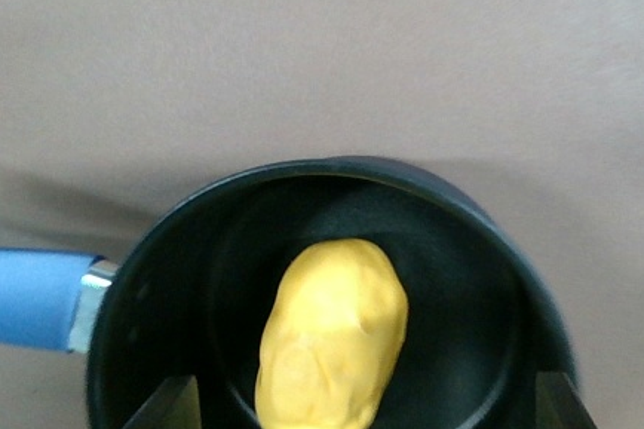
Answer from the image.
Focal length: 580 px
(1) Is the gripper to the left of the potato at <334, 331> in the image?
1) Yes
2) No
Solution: 2)
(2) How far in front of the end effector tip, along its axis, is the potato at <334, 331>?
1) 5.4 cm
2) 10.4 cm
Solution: 1)
